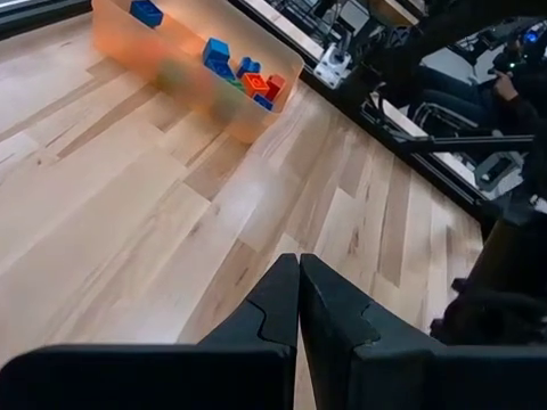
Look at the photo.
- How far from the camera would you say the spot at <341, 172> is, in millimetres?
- Estimated at 574 millimetres.
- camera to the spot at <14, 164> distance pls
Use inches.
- Maybe 12.2 inches.
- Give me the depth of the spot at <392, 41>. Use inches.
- 23.4 inches or so.
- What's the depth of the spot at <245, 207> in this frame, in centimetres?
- I'd say 42.5 centimetres.
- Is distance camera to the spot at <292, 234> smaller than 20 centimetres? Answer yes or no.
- no
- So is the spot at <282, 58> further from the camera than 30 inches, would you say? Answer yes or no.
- no
